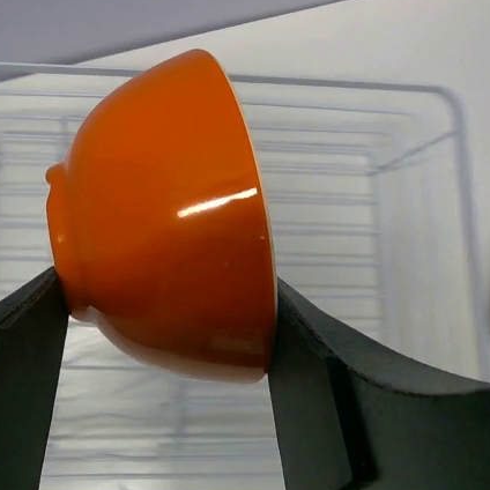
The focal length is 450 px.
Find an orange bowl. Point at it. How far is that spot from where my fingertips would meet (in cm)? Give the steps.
Where the fingertips would meet: at (168, 282), depth ≈ 14.9 cm
Orange bowl: at (158, 214), depth ≈ 11.1 cm
Forward = object depth - fingertip depth = 11.1 - 14.9 = -3.8 cm
Right of the fingertips ≈ -0.1 cm
Down from the fingertips ≈ -2.1 cm
Distance = √(forward² + right² + down²) = √((-3.8)² + (-0.1)² + (-2.1)²) = 4.3 cm
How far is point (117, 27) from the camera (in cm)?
41.8
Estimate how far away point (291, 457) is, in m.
0.106
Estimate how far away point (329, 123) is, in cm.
45.7
